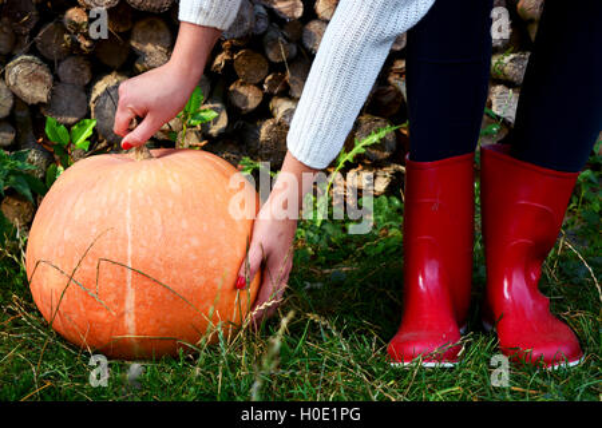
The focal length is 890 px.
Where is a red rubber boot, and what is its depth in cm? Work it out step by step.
Position in the image: (523, 254)
Edge pixels: (507, 147), (534, 361)
Size in the image = √((534 − 507)² + (361 − 147)²) = 216 px
True size ≈ 32.0 cm
Depth = focal length × true size ÷ size in the image = 890 × 32.0 ÷ 216 = 131.9 cm
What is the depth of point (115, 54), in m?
1.852
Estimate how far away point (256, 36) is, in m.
1.887
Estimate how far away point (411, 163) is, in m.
1.333
